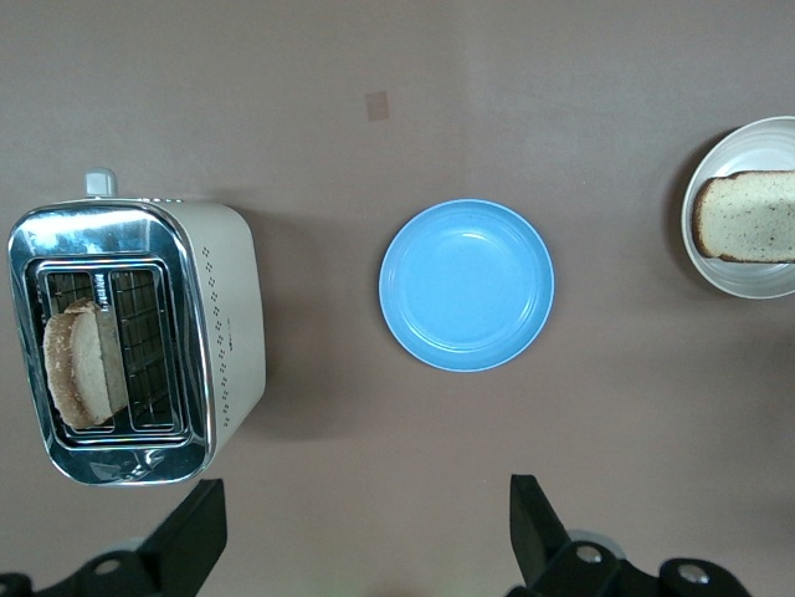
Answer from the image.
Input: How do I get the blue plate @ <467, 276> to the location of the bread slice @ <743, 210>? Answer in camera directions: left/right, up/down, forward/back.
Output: right by 30.7cm; up by 7.3cm; back by 2.6cm
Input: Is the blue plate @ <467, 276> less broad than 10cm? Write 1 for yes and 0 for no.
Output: 0
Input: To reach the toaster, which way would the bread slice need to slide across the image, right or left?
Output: left
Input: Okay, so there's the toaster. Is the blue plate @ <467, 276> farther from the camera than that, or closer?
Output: farther
